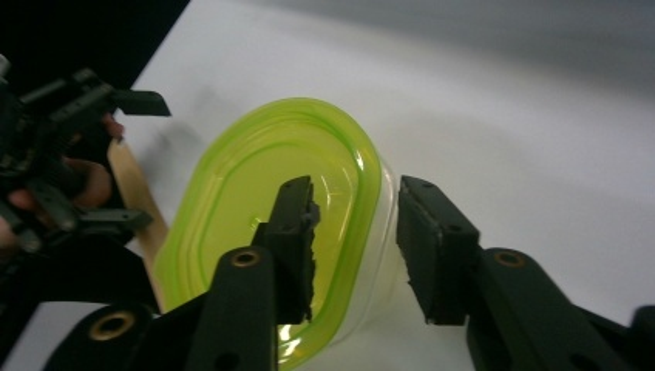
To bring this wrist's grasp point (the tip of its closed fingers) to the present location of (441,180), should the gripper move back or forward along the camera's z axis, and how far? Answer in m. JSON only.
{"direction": "forward", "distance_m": 0.045}

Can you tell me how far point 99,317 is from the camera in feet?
0.185

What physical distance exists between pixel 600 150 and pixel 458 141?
0.175ft

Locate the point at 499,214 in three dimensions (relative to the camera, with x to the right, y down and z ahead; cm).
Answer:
(7.1, 1.2, 13.8)

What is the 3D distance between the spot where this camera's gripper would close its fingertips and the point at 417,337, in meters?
0.070

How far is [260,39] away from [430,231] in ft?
0.897

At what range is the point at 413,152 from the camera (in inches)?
6.72

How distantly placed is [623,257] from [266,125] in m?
0.151

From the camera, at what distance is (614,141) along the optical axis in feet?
0.408

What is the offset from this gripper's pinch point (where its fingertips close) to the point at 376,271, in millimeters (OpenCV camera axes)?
(14, 34, 47)

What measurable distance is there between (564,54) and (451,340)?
0.131 m

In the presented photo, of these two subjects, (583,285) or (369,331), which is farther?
(369,331)

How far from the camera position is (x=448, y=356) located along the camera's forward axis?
0.131 meters

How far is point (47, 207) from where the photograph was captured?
0.229m

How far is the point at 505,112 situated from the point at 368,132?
7.0 cm

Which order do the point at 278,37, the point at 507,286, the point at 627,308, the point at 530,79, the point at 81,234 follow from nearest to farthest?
the point at 507,286 → the point at 627,308 → the point at 530,79 → the point at 81,234 → the point at 278,37

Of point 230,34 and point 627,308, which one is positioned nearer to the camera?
point 627,308

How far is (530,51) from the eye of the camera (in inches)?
6.07

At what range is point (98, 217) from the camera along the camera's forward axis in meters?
0.232

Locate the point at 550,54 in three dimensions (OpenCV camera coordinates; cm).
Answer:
(10.0, -5.8, 14.8)

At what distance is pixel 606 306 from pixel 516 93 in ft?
0.301

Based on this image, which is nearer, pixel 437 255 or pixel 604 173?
pixel 437 255

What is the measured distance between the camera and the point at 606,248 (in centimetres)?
11.5

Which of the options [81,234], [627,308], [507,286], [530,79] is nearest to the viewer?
[507,286]

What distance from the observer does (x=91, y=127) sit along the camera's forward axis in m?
0.267

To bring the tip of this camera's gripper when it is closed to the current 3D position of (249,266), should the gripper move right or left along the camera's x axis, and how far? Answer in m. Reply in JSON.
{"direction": "left", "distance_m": 0.025}

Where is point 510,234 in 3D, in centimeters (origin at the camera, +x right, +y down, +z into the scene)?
(7.3, 2.0, 13.3)
